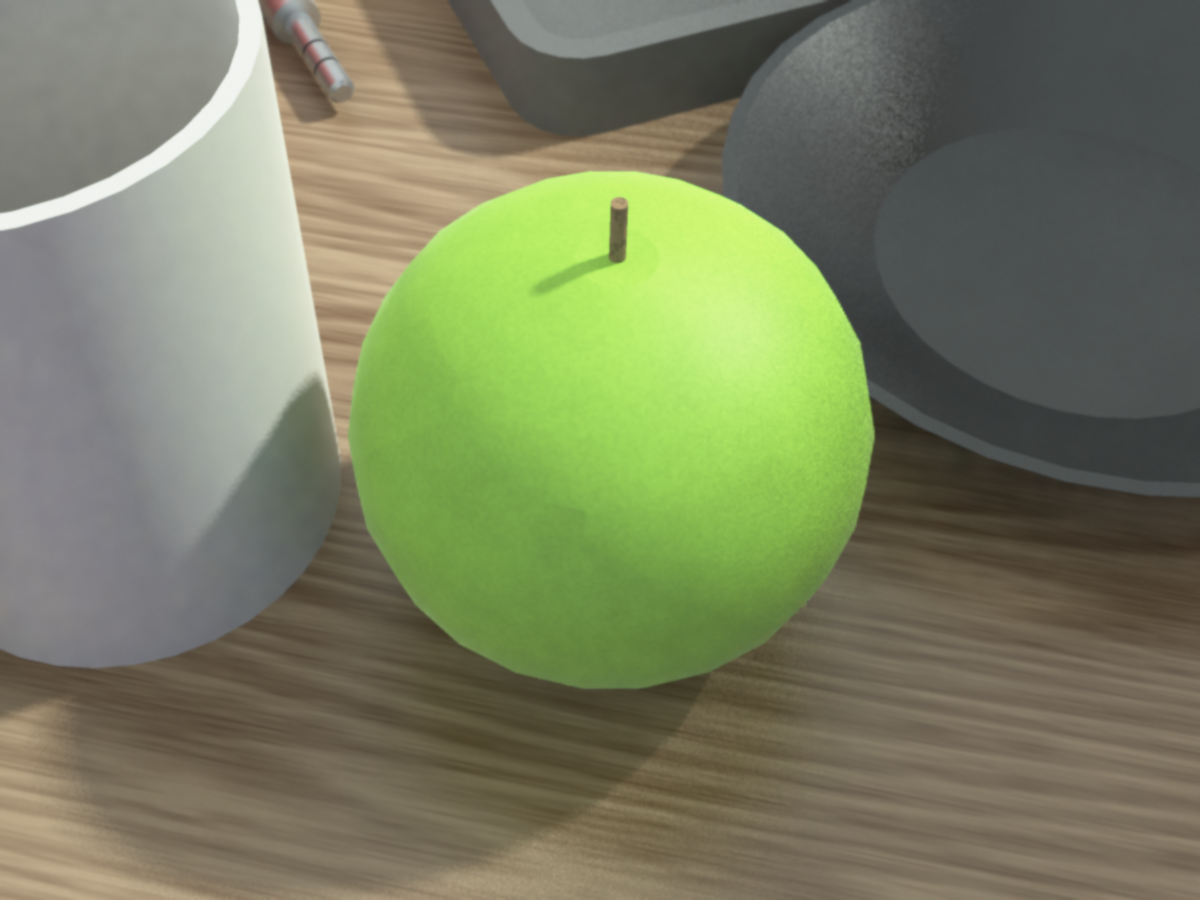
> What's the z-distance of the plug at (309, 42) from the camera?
14.0 in
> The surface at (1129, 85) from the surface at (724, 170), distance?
4.2 in
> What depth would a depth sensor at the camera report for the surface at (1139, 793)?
9.9 in
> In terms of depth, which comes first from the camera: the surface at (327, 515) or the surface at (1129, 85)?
the surface at (327, 515)
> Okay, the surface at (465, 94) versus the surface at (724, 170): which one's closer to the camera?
the surface at (724, 170)
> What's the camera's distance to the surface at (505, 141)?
13.8 in
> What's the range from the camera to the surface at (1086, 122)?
13.8 in
